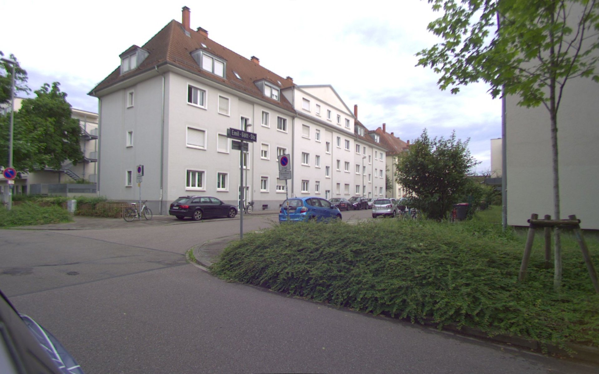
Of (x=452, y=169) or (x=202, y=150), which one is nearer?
(x=452, y=169)

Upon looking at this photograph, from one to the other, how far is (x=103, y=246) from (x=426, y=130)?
1253cm

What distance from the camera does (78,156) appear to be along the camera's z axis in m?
28.5

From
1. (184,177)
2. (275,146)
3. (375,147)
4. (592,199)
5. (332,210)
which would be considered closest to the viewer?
(592,199)

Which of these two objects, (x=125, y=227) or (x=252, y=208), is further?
(x=252, y=208)

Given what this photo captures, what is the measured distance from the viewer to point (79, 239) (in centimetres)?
1072

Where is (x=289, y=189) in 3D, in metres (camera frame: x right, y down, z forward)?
(-0.51, 0.38, 33.26)

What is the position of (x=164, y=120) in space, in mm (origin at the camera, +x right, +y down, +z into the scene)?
(-9095, -4483, 21802)

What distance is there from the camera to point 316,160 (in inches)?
1489

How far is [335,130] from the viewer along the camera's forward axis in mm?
40853

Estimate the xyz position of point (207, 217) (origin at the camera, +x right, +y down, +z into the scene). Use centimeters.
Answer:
(-529, 186, 1893)

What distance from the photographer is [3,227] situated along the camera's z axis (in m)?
14.5

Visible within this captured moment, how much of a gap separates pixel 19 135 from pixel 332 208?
63.6 ft

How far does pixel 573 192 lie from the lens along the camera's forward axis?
9.14 metres

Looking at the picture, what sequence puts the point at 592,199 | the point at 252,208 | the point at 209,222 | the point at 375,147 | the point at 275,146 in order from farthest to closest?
1. the point at 375,147
2. the point at 275,146
3. the point at 252,208
4. the point at 209,222
5. the point at 592,199

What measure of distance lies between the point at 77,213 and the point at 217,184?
9.62m

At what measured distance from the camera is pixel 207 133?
79.5 ft

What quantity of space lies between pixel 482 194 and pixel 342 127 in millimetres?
22770

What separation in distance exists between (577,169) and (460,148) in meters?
4.20

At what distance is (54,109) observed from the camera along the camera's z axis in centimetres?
2556

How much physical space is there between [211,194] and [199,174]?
1805mm

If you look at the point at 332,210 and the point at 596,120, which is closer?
the point at 596,120

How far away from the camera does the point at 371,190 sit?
52990mm
